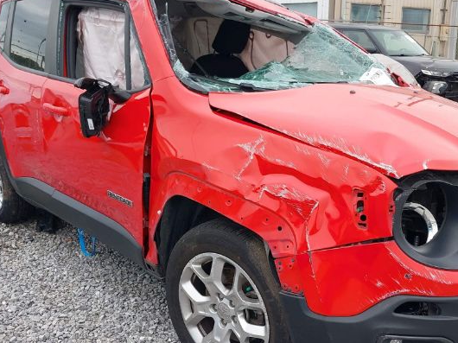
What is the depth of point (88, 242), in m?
3.959
